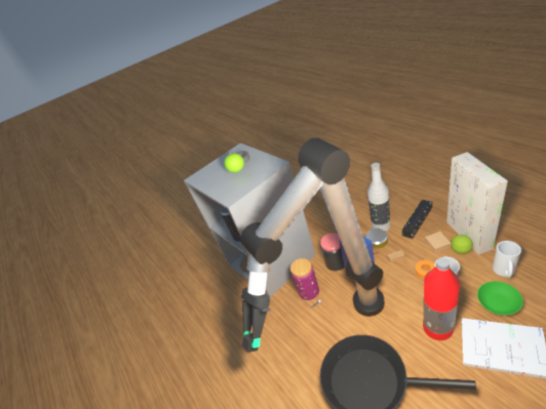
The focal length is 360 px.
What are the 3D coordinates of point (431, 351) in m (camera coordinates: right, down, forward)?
(0.465, 0.430, 0.998)

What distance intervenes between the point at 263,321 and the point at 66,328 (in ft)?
3.279

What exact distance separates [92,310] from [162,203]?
67.2 centimetres

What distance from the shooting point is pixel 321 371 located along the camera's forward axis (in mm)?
1001

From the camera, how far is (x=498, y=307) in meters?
1.037

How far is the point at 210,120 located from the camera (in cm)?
268.5

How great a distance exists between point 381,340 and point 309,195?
1.752 feet

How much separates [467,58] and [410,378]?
226.3cm

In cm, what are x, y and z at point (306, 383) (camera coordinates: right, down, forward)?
(10.0, 53.3, 102.9)

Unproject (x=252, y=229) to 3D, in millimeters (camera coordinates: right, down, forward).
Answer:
(-49, 64, 909)

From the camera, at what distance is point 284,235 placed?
48.85 inches

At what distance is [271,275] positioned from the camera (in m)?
1.267

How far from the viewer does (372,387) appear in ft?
3.164

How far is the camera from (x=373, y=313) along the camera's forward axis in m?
1.120

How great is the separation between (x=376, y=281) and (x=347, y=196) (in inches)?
14.02

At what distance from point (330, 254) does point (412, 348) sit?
399mm

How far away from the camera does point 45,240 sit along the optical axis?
79.45 inches

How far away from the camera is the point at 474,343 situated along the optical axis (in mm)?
964
